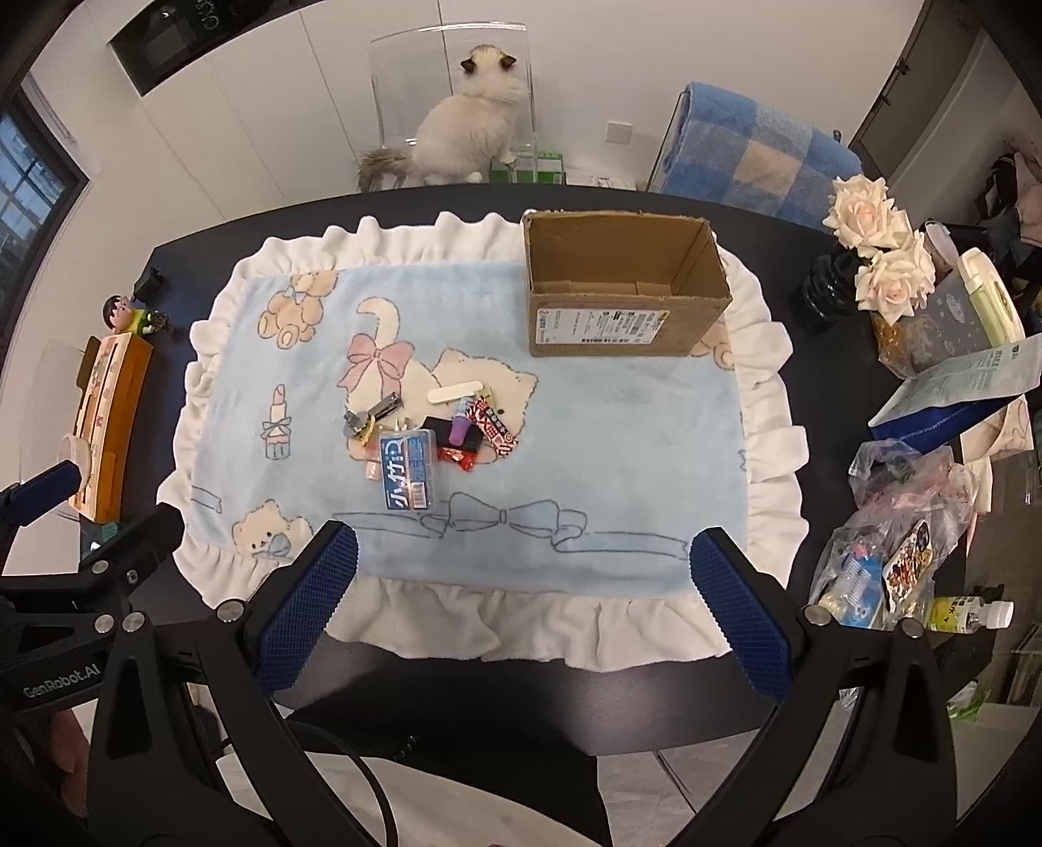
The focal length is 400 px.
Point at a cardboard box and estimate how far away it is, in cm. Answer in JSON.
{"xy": [617, 283], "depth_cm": 48.4}
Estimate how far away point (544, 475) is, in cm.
42.4
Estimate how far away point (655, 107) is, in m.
0.991
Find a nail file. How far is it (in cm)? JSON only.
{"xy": [464, 389], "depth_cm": 44.9}
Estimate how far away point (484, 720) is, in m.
0.344
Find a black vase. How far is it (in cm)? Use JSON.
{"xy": [826, 292], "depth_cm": 40.7}
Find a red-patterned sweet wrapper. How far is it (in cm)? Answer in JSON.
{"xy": [501, 439], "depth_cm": 42.6}
